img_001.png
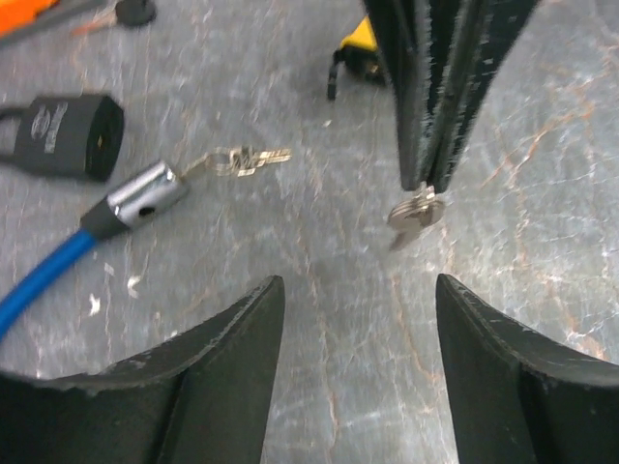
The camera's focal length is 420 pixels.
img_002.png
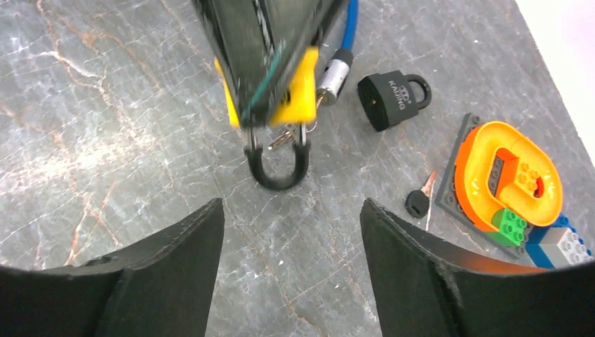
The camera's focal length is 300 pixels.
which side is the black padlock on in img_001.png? Left
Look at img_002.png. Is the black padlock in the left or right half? Right
